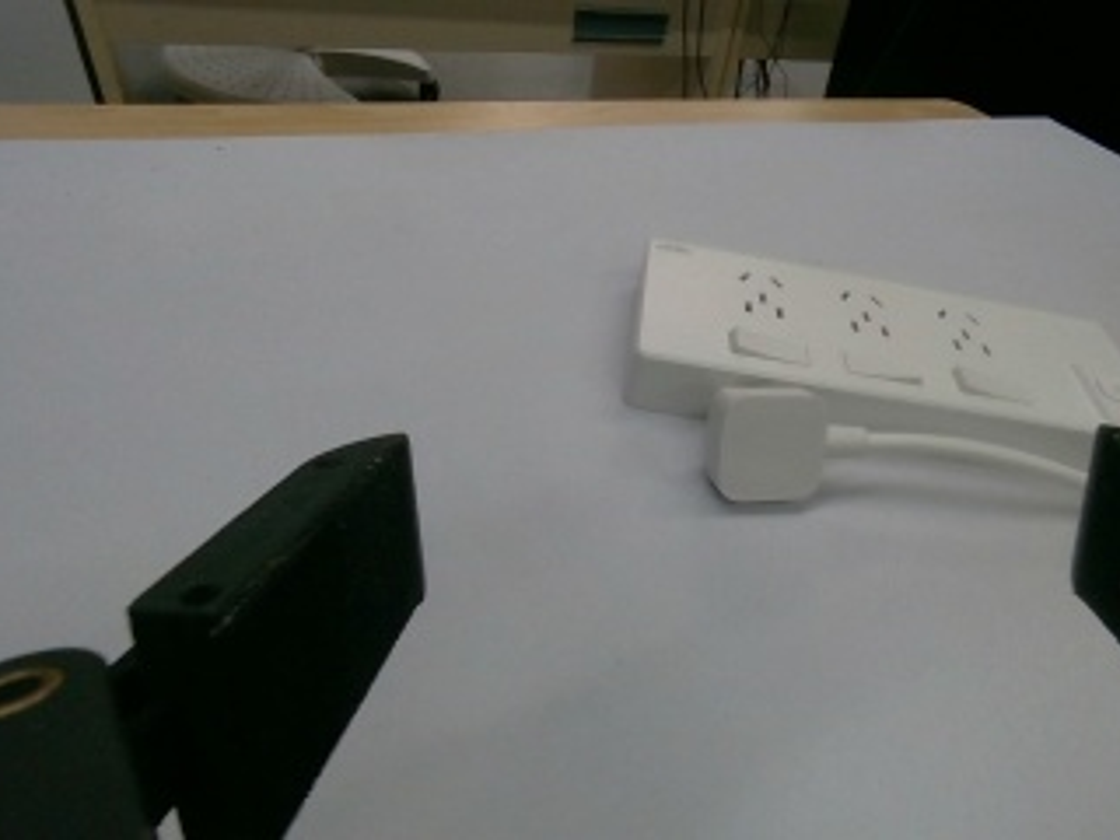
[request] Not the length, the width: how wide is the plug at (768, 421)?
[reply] Approximately 3.8 cm
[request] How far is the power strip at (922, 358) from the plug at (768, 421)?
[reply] Approximately 9.1 cm
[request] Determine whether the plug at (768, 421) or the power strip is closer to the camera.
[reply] The plug
